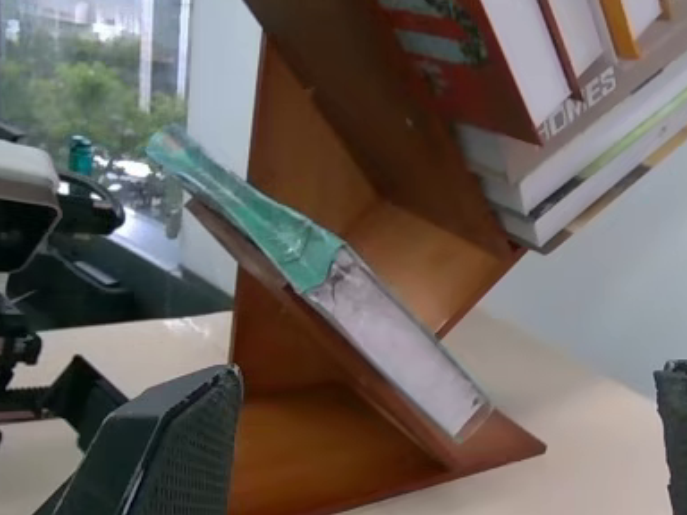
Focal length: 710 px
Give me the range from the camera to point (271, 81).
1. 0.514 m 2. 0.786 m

1. 0.514 m

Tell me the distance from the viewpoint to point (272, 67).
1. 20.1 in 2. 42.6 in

1. 20.1 in

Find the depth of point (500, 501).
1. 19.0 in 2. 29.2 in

1. 19.0 in

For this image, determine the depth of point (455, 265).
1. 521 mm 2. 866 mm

1. 521 mm

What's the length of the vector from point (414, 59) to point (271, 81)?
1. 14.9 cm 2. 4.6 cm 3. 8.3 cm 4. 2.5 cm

1. 14.9 cm

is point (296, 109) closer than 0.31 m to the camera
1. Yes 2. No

2. No

